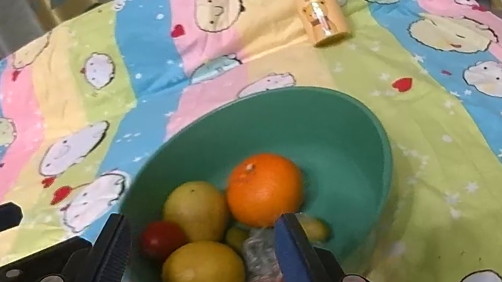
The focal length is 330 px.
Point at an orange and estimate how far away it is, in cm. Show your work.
Location: (266, 185)
Endpoints: (226, 190), (302, 190)
Size in pixels = 302 - 226 = 76 px
Physical size ≈ 6.1 cm
Depth = focal length × physical size / size in pixels = 330 × 6.1 / 76 = 26.5 cm
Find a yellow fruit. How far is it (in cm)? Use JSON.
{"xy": [205, 272], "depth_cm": 20.6}
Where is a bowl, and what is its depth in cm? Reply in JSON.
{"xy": [337, 142], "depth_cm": 25.7}
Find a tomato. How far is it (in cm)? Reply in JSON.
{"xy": [160, 238], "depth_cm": 23.8}
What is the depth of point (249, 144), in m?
0.310
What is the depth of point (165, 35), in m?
0.593
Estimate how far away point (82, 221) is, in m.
0.389
